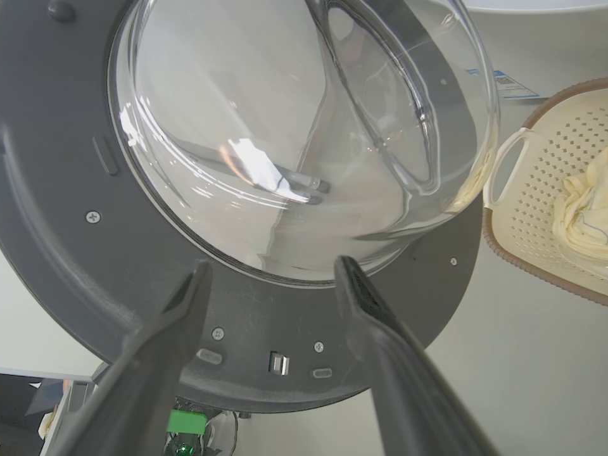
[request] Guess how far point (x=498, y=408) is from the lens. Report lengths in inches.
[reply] Around 19.8 inches.
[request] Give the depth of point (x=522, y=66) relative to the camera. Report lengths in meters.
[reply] Estimated at 0.422 meters.
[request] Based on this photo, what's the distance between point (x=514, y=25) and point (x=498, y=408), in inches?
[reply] Around 20.7 inches, point to point.
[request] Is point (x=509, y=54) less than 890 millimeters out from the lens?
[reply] yep
